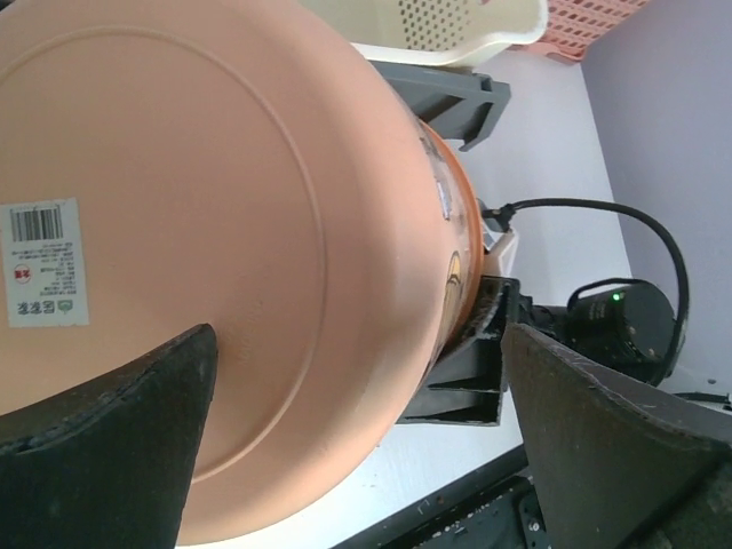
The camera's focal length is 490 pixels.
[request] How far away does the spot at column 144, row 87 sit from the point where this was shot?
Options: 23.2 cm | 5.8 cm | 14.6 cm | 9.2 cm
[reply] 14.6 cm
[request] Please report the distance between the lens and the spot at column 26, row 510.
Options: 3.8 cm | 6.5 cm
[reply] 6.5 cm
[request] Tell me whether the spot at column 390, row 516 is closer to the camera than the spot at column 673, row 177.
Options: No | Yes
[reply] Yes
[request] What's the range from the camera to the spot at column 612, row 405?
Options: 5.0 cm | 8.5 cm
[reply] 8.5 cm
